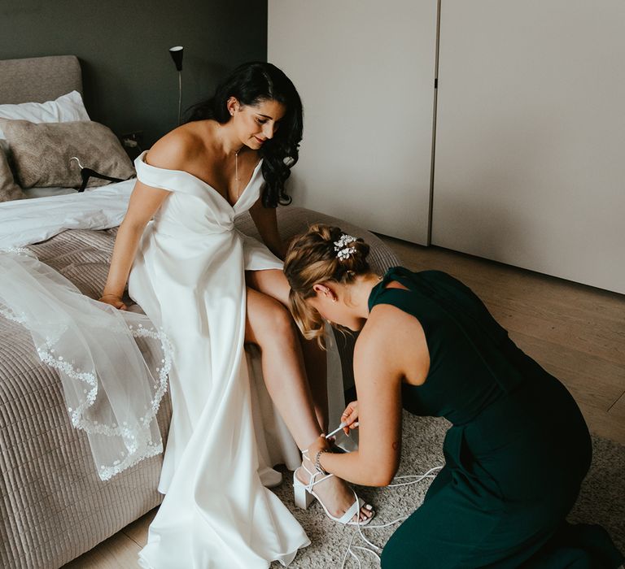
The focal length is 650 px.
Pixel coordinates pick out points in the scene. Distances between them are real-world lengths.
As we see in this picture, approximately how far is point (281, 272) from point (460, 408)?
87cm

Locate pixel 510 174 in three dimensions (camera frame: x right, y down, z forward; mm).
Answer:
(1006, -560, 3322)

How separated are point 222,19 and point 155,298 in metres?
2.78

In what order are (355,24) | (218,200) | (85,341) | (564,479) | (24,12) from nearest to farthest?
(564,479), (85,341), (218,200), (24,12), (355,24)

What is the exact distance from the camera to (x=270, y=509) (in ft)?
5.63

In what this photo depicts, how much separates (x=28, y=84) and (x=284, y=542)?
257 cm

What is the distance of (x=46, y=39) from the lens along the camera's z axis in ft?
10.8

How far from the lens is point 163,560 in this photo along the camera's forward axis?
5.27ft

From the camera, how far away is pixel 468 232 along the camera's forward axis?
3600 millimetres

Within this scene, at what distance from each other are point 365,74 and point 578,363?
2080 mm

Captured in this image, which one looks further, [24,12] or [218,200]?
[24,12]

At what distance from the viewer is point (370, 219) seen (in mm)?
4043

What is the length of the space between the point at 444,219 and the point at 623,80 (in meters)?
1.16

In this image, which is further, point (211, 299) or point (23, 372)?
point (211, 299)

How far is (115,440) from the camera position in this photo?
59.9 inches

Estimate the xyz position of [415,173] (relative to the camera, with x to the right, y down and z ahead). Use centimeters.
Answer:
(59, -63, 374)

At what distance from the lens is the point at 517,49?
3.13 metres

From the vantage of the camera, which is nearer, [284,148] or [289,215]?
[284,148]

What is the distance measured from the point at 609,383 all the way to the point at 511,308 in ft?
2.22

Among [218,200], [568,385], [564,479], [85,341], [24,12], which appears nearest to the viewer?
[564,479]

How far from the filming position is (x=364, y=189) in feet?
13.2

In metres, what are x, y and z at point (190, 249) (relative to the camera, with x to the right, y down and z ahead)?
(-0.36, -0.10, 1.90)

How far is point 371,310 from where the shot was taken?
1306 mm
